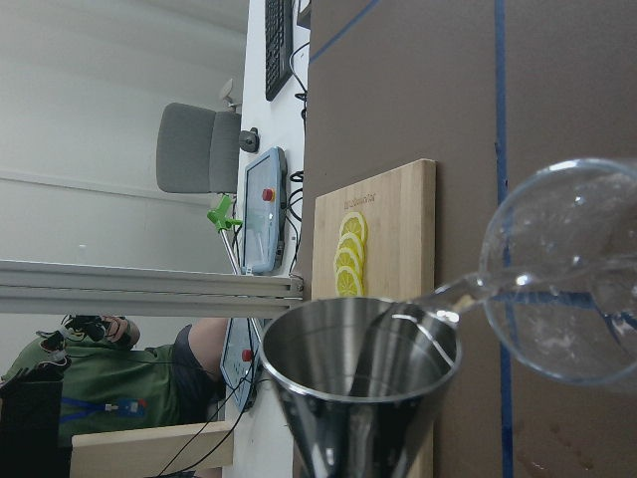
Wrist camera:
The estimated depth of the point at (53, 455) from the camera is 106.4 centimeters.
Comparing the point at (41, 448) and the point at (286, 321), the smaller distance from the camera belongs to the point at (286, 321).
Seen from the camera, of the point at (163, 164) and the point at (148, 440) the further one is the point at (163, 164).
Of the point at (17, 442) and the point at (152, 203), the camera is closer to the point at (17, 442).
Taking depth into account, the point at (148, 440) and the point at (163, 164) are 138.1 centimeters apart.
